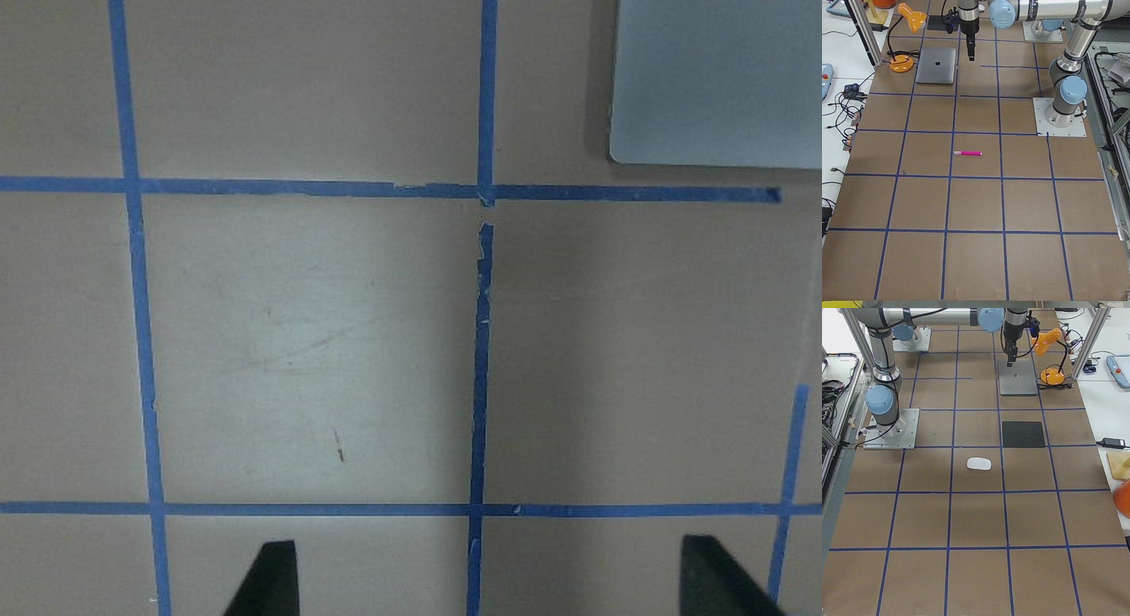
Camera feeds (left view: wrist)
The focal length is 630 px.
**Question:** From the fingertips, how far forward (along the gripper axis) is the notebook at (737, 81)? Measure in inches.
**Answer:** 11.0 inches.

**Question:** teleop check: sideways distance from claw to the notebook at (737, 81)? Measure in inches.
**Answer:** 7.3 inches to the right.

